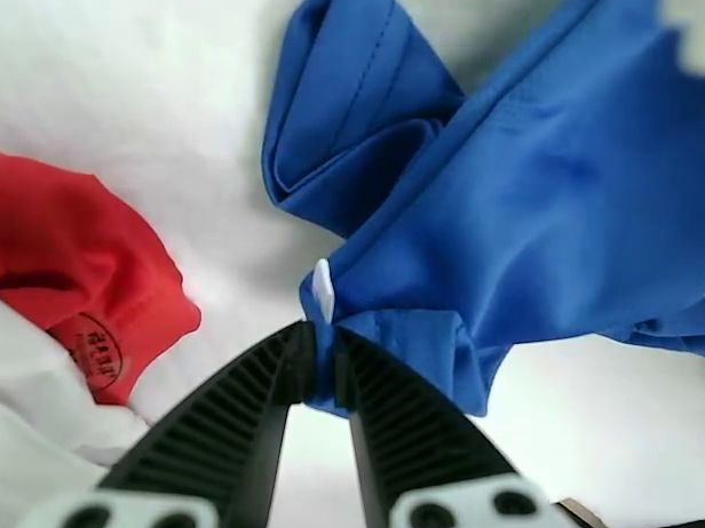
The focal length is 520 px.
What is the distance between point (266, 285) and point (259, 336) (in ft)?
0.073

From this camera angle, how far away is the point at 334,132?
0.136 metres

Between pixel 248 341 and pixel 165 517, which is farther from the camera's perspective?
pixel 248 341

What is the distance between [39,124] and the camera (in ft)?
0.434

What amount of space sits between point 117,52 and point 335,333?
0.086 m

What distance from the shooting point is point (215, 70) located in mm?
129

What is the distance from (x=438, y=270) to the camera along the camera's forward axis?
14.1 centimetres

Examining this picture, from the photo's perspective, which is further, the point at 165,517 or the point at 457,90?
the point at 457,90

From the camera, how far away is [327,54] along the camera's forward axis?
12.5 centimetres

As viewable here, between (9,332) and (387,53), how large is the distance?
4.66 inches

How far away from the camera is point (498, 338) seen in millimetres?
163

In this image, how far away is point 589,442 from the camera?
226mm

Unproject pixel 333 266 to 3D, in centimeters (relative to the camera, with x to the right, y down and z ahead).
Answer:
(-0.5, 0.1, 13.7)

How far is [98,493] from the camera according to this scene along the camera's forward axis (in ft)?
0.248

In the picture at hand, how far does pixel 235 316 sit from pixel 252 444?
8.5 cm

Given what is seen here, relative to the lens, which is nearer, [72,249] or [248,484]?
[248,484]

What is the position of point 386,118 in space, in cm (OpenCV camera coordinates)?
(0.9, -3.8, 13.6)
